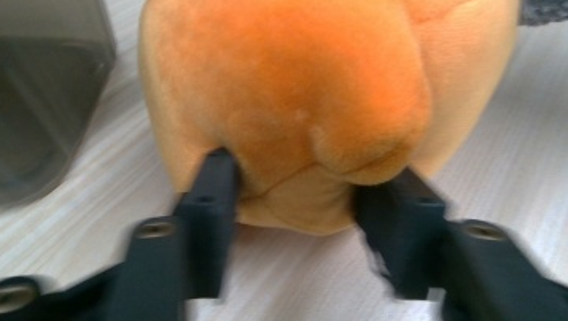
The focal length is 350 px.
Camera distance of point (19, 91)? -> Roughly 4.8 in
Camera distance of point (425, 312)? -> Roughly 5.4 in
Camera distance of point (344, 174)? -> Roughly 3.1 in
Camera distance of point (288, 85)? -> Roughly 3.0 in
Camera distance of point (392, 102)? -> Roughly 2.8 in
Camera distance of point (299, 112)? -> Roughly 3.1 in
